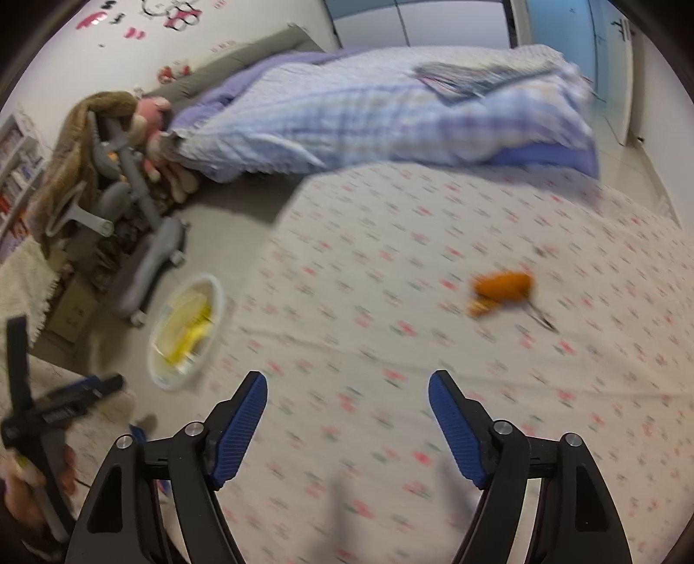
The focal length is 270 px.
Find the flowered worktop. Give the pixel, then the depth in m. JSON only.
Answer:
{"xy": [390, 260], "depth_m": 0.279}

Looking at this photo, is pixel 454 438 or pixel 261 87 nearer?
pixel 454 438

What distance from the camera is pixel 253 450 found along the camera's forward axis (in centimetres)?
20.8

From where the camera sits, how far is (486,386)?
0.186 meters

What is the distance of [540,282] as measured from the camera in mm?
215

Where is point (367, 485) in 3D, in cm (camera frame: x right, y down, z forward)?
(1.4, 13.7, 17.1)

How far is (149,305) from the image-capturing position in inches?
36.82

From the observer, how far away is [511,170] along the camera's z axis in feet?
0.991

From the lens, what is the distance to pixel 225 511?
0.176 metres

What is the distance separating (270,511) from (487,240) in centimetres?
34.1

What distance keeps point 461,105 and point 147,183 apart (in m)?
1.705

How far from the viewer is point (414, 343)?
0.735ft

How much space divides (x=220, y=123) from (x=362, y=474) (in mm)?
1120

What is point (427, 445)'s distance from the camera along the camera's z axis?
177 millimetres

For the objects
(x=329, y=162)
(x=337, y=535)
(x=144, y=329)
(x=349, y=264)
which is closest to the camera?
(x=337, y=535)

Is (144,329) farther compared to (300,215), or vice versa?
(144,329)

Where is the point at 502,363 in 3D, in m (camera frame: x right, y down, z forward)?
(0.126, 0.047, 0.191)

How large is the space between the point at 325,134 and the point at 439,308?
0.466 metres

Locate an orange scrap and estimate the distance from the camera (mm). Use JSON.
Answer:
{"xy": [503, 288], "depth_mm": 205}
